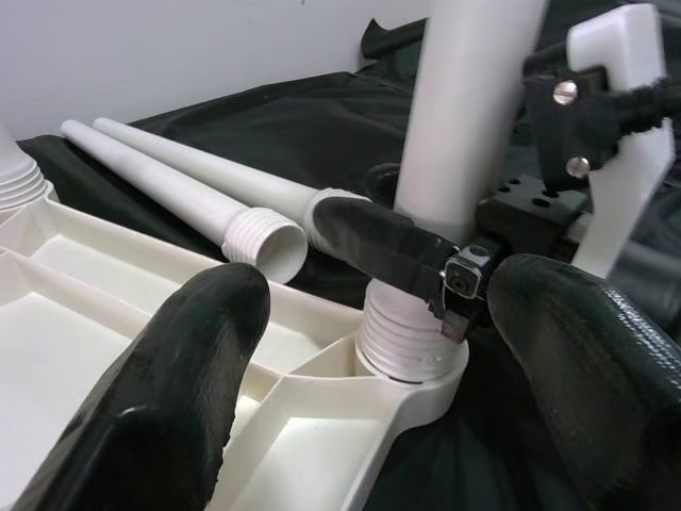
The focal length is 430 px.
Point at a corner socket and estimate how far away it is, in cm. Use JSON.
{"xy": [410, 362], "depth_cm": 18.9}
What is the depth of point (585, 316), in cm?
6.9
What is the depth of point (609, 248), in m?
0.118
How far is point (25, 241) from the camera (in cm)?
30.7
